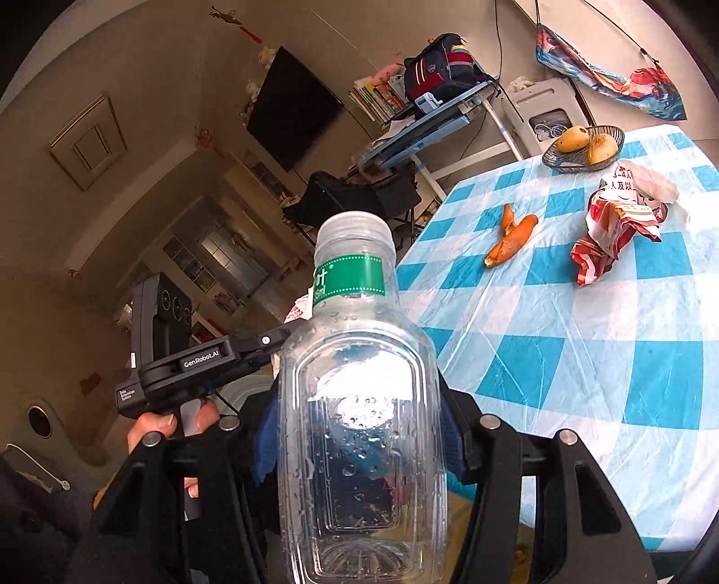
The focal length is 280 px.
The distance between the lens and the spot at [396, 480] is 7.4 cm.
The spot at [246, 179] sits 323.5 cm from the camera.
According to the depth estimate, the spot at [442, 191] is 155.4 cm from the camera.
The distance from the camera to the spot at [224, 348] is 15.4 cm.
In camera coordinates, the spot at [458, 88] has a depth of 76.2 cm.
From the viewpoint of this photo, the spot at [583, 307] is 15.3 cm away.
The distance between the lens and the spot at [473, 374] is 19.1 cm.
